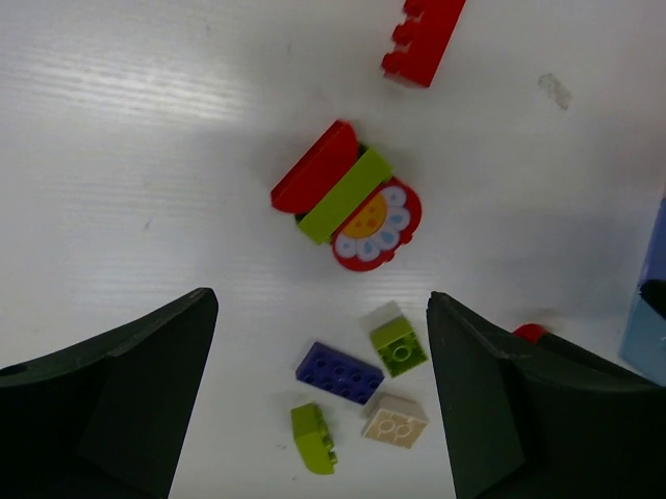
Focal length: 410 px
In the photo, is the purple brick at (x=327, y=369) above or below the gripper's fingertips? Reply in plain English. The purple brick at (x=327, y=369) appears below the gripper's fingertips in the photo.
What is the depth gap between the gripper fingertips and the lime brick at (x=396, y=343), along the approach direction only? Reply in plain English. 57 millimetres in the pointing direction.
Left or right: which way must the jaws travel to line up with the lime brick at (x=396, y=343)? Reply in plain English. Easy: right.
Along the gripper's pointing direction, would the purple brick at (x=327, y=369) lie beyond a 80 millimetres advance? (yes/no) No.
